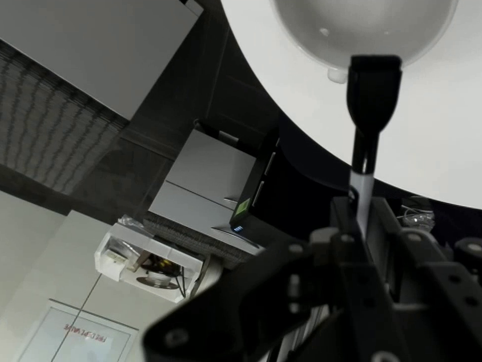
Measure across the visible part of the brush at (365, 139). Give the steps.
Actual size ≈ 6.3 cm
Opposite edges: (356, 204), (377, 55)
Size in pixels = √((377 - 356)² + (204 - 55)²) = 150 px
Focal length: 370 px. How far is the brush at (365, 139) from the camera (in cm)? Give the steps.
Distance = focal length × actual size / size in pixels = 370 × 6.3 / 150 = 15.5 cm
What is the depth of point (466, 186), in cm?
48.6
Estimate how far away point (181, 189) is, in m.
1.663
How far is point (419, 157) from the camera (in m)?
0.467
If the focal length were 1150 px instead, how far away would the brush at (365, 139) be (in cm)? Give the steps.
Distance = focal length × actual size / size in pixels = 1150 × 6.3 / 150 = 48.3 cm
